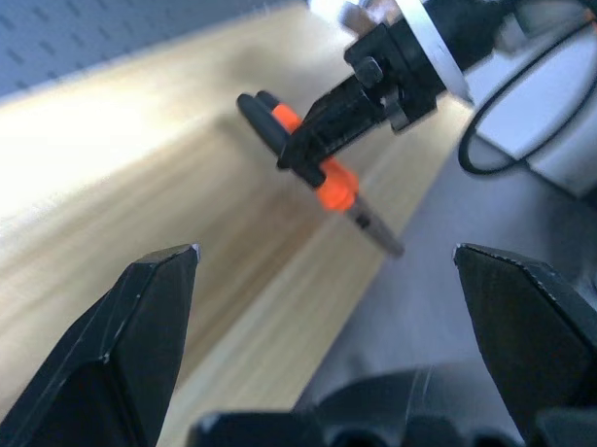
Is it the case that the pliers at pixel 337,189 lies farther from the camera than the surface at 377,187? no
